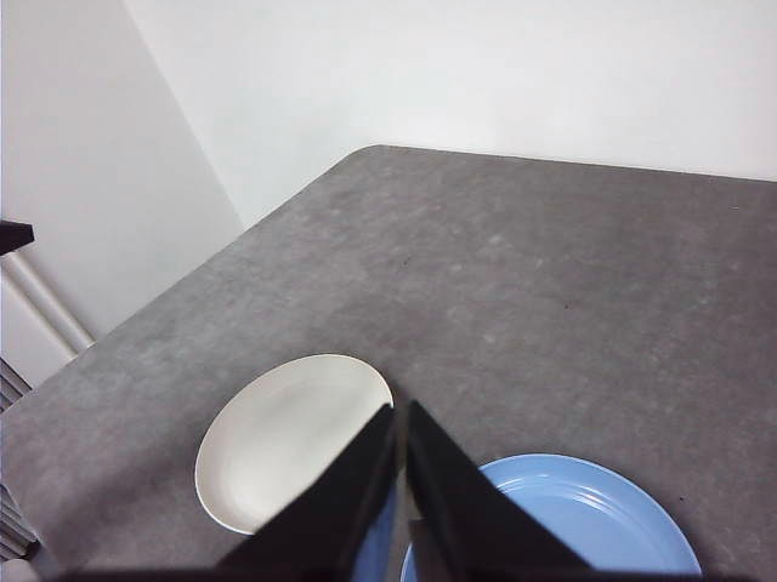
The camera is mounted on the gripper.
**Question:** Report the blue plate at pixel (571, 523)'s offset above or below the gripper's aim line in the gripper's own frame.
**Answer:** down: 24 cm

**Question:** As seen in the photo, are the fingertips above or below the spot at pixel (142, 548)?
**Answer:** above

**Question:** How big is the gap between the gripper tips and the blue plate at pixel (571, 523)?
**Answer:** 35 cm

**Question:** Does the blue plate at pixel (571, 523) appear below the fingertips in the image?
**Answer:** yes

